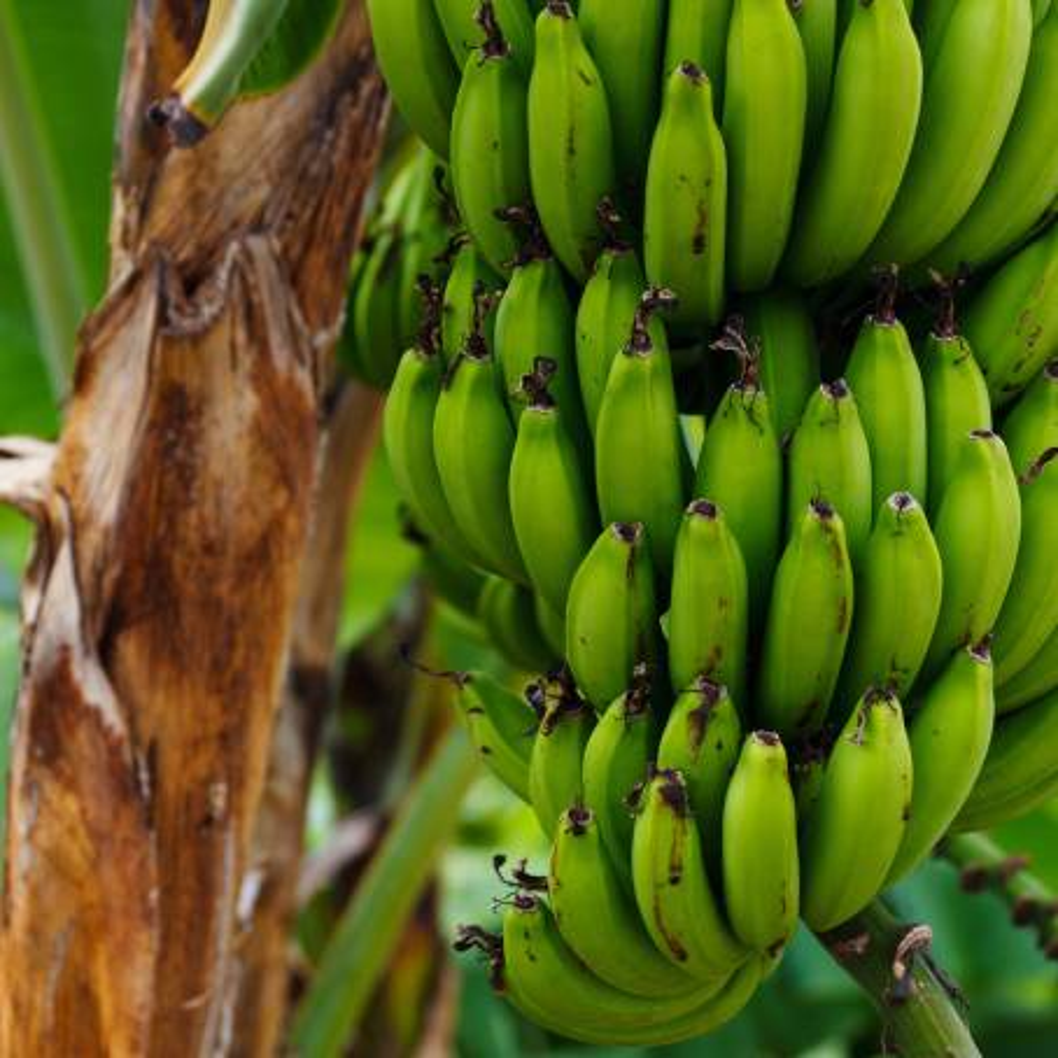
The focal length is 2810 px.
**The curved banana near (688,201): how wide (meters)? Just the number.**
0.03

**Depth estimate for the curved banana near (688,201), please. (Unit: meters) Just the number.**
1.23

